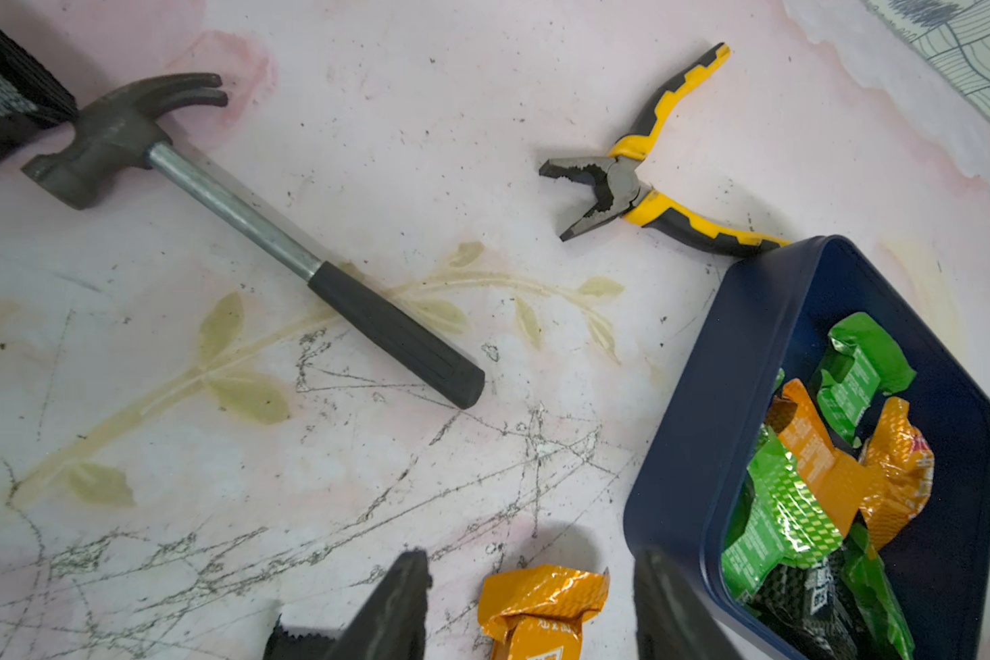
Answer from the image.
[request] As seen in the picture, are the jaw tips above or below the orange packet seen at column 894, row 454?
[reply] below
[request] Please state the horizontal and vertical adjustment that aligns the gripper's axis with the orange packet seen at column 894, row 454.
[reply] right by 0.232 m and down by 0.116 m
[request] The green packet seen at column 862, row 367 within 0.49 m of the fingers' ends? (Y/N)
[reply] Y
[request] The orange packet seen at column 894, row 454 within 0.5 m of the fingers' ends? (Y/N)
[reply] Y
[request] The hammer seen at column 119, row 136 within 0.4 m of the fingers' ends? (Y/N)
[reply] Y
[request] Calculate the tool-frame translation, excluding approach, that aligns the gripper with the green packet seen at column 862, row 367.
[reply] right by 0.211 m and down by 0.069 m
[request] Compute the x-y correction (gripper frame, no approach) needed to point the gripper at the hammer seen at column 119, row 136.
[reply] left by 0.140 m and up by 0.070 m
